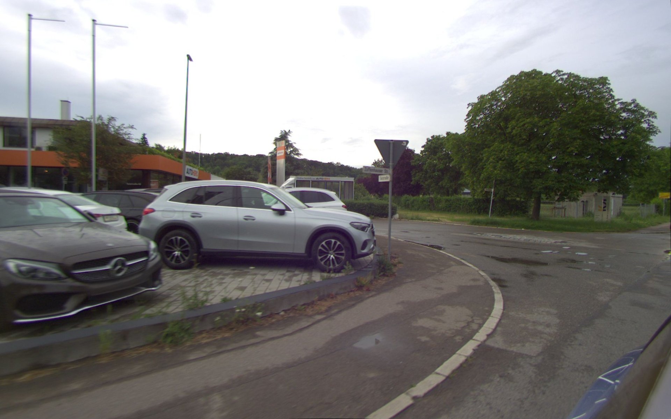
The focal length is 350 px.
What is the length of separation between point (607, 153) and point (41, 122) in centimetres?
4214

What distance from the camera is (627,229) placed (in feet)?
69.0

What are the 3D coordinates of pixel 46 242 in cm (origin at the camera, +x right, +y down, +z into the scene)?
(-296, 37, 362)

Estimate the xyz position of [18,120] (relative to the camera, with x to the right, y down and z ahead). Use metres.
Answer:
(-26.29, -6.84, 29.18)

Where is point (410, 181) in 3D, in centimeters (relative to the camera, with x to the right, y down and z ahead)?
(1211, -359, 5291)

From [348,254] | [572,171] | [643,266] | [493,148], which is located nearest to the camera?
[348,254]

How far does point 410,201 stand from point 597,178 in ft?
96.8

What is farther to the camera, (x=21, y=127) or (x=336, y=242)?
(x=21, y=127)

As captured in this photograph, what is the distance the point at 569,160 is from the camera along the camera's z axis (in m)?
21.5

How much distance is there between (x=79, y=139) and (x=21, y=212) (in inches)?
927

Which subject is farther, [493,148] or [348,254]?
[493,148]

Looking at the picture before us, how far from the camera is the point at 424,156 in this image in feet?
173

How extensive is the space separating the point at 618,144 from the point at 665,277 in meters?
15.7

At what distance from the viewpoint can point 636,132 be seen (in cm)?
1856

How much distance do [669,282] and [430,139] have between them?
47882 mm

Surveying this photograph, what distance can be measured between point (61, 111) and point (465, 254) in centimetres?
3802

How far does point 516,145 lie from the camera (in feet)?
71.2

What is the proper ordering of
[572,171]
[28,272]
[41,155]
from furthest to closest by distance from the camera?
[41,155] → [572,171] → [28,272]

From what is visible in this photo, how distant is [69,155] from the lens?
24310 millimetres

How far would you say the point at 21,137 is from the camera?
99.0 feet

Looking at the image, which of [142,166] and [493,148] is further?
[142,166]

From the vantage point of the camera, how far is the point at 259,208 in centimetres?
643

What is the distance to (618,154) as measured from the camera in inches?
794
